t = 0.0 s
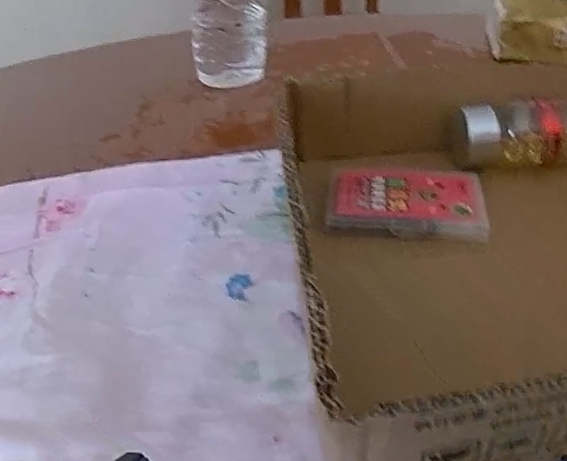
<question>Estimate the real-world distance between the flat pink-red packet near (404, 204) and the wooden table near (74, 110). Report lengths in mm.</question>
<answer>330 mm</answer>
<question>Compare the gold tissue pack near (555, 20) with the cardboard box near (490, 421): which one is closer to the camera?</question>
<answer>The cardboard box</answer>
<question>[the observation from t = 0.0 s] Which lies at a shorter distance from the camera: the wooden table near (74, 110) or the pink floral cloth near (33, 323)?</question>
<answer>The pink floral cloth</answer>
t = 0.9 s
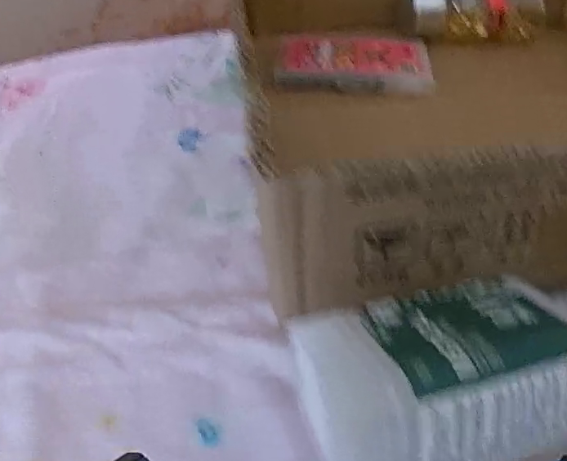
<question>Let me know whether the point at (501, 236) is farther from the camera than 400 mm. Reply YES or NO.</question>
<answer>NO</answer>
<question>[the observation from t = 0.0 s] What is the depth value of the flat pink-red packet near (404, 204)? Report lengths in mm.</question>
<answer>325 mm</answer>
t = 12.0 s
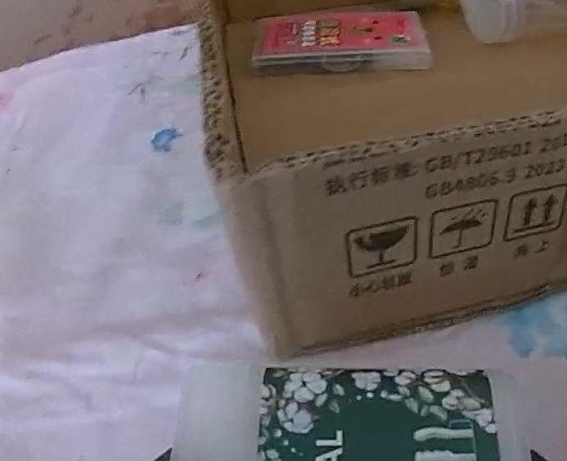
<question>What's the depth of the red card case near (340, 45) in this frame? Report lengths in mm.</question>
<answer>293 mm</answer>
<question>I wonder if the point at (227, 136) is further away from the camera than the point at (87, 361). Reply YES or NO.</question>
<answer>NO</answer>
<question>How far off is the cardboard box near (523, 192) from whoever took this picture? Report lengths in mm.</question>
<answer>160 mm</answer>
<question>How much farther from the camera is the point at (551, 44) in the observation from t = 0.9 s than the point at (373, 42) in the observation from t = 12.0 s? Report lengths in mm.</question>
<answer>91 mm</answer>
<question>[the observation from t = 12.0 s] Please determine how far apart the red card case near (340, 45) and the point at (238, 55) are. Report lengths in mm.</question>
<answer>59 mm</answer>
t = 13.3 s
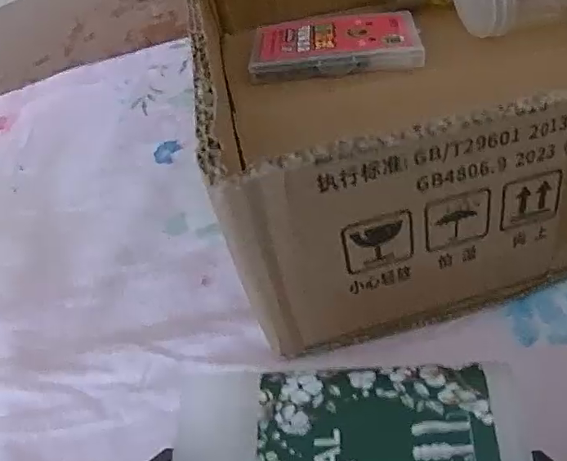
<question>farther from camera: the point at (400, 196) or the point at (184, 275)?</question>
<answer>The point at (184, 275)</answer>
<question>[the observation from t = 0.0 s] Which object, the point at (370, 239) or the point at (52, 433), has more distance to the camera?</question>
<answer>The point at (370, 239)</answer>
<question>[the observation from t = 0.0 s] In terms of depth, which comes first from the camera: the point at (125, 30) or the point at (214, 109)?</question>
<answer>The point at (214, 109)</answer>
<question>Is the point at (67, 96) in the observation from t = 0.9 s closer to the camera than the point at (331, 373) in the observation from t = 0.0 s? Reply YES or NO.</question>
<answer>NO</answer>
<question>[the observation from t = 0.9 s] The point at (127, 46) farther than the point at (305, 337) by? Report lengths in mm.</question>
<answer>231 mm</answer>
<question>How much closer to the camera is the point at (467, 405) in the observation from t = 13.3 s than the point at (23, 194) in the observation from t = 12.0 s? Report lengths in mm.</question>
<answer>150 mm</answer>
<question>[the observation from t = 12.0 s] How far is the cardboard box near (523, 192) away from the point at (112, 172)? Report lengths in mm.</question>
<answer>190 mm</answer>
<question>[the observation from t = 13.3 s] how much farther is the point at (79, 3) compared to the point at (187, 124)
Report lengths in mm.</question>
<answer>215 mm</answer>
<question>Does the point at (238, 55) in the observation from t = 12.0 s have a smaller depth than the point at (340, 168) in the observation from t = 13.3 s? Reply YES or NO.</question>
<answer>NO</answer>
